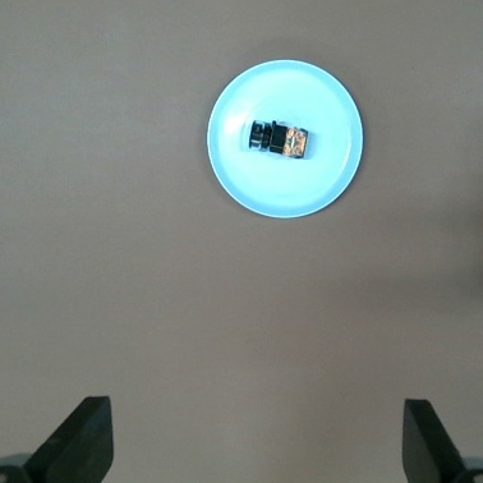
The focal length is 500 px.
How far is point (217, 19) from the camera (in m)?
0.589
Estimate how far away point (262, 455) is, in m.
0.684
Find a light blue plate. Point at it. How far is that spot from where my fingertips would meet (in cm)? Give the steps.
Where the fingertips would meet: pixel (257, 426), depth ≈ 16.4 cm
Light blue plate: pixel (298, 93), depth ≈ 59.4 cm
Ahead = object depth - fingertip depth = 59.4 - 16.4 = 43.0 cm
Right of the fingertips ≈ 2.2 cm
Down from the fingertips ≈ -23.7 cm
Straight-line distance = √(ahead² + right² + down²) = √(43.0² + 2.2² + (-23.7)²) = 49.1 cm
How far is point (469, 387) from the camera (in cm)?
66.0
